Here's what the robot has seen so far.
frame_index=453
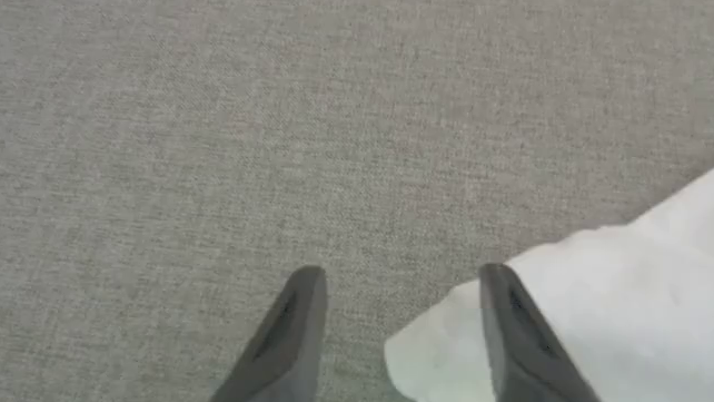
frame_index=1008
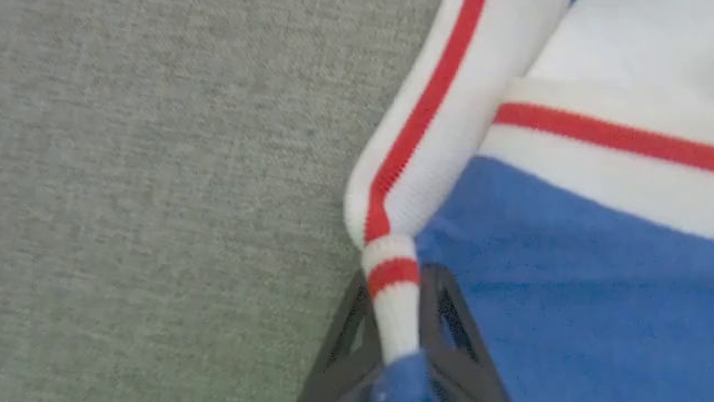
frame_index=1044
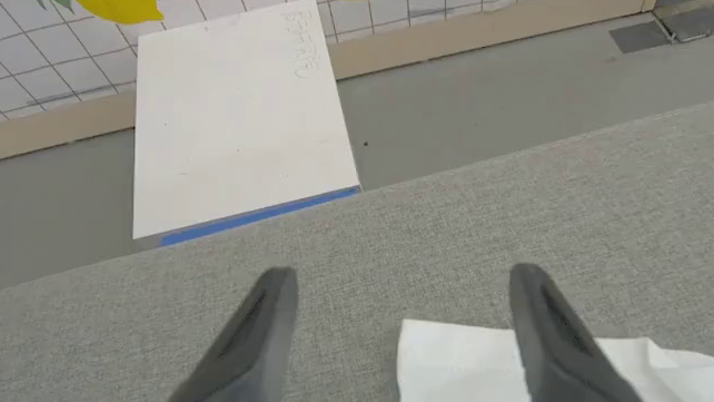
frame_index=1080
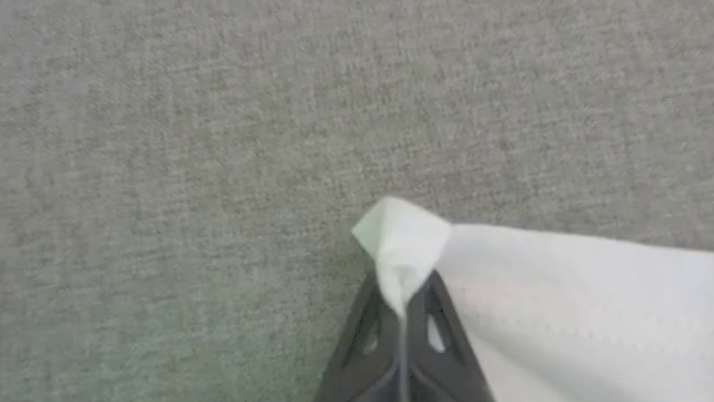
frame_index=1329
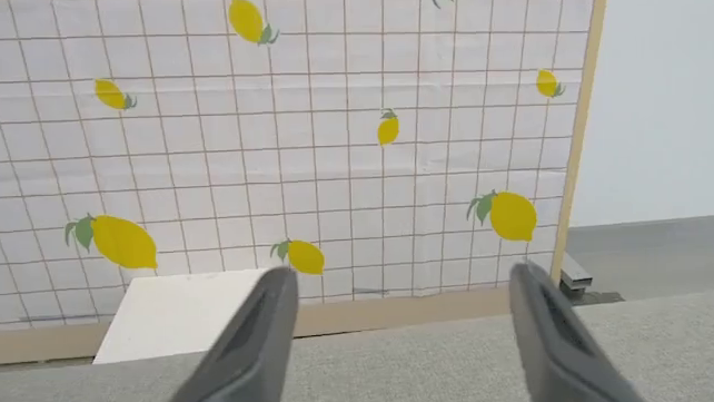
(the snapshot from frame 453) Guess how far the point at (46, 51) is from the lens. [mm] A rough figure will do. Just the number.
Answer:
191
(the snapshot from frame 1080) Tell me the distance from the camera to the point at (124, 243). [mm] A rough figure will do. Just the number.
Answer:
92
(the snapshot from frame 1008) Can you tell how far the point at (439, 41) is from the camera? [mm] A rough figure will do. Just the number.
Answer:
110
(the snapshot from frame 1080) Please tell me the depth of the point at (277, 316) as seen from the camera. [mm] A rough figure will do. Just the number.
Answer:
88
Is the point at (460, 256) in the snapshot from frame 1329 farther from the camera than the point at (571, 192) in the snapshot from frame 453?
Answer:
Yes
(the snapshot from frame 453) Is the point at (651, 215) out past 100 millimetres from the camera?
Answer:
Yes
